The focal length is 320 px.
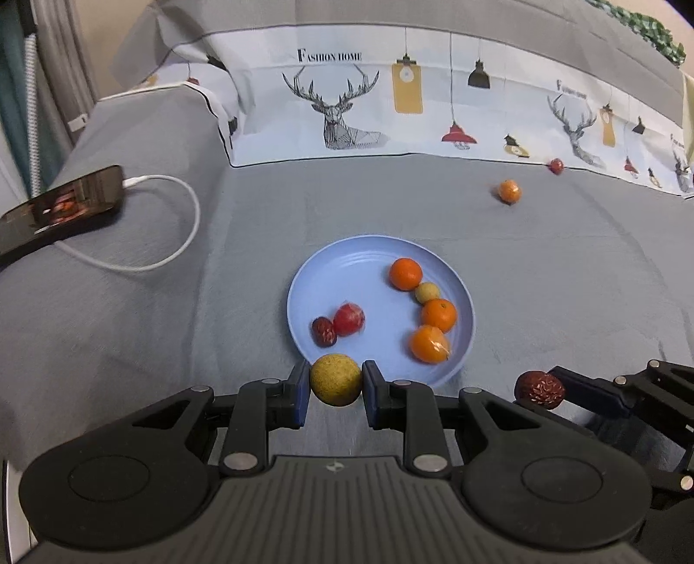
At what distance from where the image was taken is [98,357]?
17.6 centimetres

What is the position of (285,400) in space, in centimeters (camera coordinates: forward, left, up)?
(10.1, 1.7, -3.6)

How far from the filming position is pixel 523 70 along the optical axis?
0.519 m

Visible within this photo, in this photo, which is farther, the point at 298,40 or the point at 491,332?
the point at 298,40

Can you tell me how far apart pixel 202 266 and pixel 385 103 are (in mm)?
478

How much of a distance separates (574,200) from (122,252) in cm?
71.5

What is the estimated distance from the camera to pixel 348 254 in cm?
38.3

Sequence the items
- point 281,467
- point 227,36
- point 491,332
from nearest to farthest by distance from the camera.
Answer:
point 281,467 → point 491,332 → point 227,36

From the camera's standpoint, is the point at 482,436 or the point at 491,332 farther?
the point at 491,332

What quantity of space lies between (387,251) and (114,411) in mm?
331

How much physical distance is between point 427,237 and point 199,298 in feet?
0.993

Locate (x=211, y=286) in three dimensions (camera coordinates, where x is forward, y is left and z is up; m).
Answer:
(0.367, 0.152, 0.003)

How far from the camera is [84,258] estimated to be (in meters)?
0.197

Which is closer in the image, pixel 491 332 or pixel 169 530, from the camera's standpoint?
pixel 169 530

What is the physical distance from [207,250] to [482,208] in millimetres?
414

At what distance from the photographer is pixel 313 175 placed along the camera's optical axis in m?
0.504

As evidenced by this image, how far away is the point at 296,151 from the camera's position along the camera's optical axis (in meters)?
0.544

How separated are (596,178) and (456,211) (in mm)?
467

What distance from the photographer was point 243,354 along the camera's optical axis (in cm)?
32.2

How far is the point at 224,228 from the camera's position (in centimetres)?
42.8

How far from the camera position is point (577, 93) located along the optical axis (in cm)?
53.6

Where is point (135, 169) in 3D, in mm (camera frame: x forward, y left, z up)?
(260, 201, 119)

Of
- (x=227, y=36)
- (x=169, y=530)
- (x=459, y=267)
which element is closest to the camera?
(x=169, y=530)
